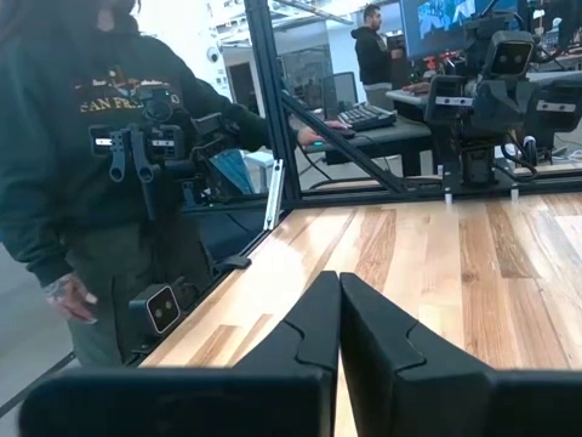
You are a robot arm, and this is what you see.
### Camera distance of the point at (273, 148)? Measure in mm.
797

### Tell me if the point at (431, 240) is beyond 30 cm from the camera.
Yep

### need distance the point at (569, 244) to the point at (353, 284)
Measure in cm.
51.7

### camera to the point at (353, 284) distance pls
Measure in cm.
9.2

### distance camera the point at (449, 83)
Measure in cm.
51.3

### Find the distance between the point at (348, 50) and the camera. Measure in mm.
3458

